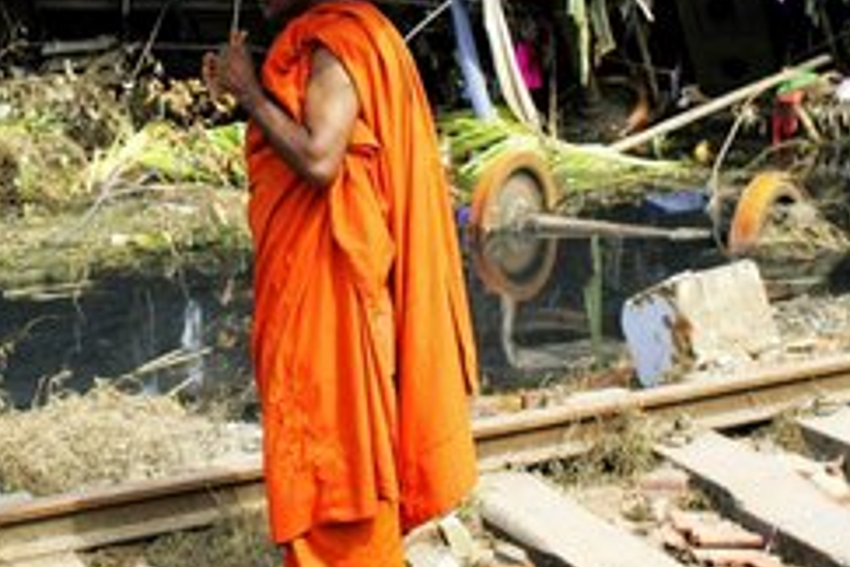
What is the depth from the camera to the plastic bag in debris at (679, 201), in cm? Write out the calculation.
Edges: (644, 201), (707, 197)
Physical size across the line of sight ≈ 36.5 cm
Apparent size = √((707 - 644)² + (201 - 197)²) = 63 px
Focal length ≈ 1860 px
Distance from the camera = focal length × physical size / apparent size = 1860 × 36.5 / 63 = 1077.6 cm
